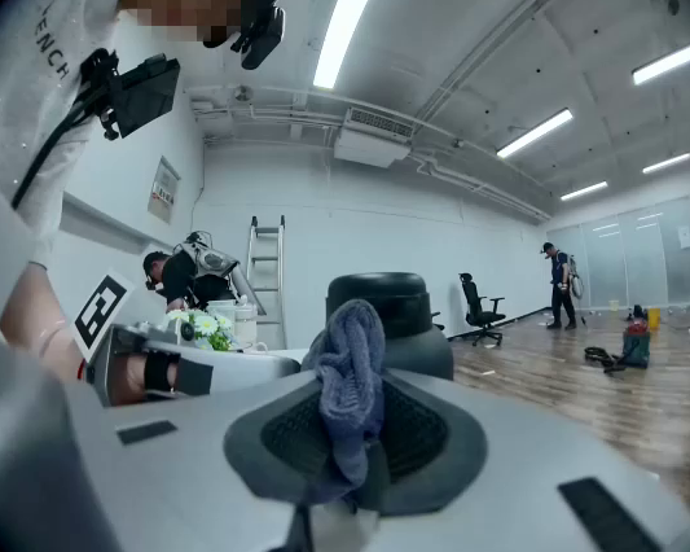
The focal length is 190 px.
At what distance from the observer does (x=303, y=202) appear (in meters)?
2.586

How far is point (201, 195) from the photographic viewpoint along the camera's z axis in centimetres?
221.4

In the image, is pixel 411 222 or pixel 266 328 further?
pixel 411 222

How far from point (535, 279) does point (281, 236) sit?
20.282 feet

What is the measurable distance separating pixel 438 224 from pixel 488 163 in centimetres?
174.8

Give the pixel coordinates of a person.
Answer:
[558, 283]

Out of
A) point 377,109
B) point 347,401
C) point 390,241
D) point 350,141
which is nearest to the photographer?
point 347,401

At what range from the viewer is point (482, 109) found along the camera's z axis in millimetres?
2026

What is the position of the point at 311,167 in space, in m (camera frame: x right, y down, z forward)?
(-0.510, -1.600, 2.662)

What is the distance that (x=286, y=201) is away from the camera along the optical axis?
252.6cm

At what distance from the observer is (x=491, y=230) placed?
360.3 centimetres

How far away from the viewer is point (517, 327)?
126.55 inches

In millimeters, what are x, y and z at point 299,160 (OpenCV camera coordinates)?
(-687, -1720, 2626)

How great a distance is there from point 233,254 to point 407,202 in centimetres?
274.0

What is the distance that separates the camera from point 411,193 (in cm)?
312.2

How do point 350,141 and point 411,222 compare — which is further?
point 411,222

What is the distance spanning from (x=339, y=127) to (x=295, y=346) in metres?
2.960

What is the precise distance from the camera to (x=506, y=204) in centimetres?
354.2
